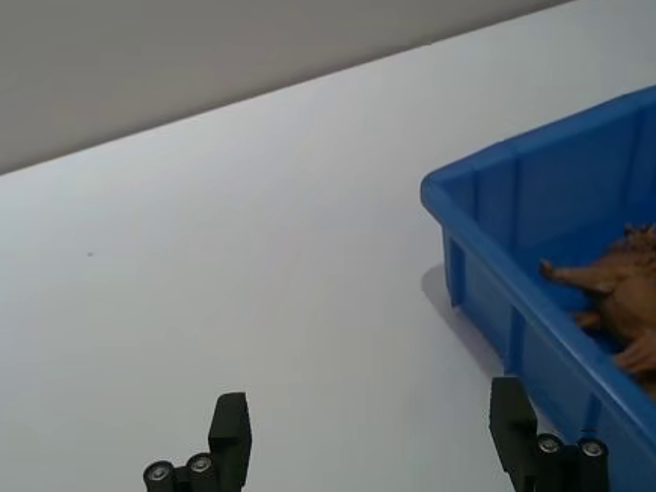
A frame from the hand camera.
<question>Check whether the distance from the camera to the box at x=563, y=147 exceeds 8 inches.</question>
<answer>yes</answer>
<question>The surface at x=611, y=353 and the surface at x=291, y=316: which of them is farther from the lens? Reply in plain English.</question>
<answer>Of the surface at x=611, y=353 and the surface at x=291, y=316, the more remote from the camera is the surface at x=291, y=316.</answer>
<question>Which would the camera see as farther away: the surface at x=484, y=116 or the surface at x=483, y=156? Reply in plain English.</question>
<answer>Of the surface at x=484, y=116 and the surface at x=483, y=156, the more distant from the viewpoint is the surface at x=484, y=116.</answer>
